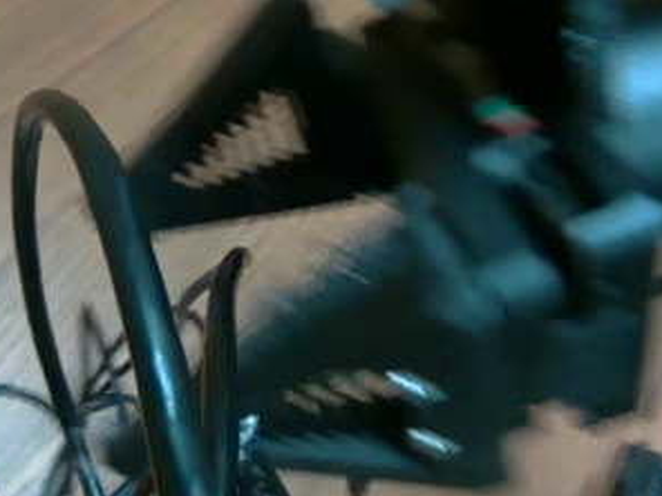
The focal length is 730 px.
### Of point 112,392 and point 546,226, which has the smaller depth?
I'd say point 546,226.

### Of point 508,396 and point 12,59, which has the smaller depth?
I'd say point 508,396.

### Of point 412,101 and point 83,494, which has the smaller depth?
I'd say point 412,101.

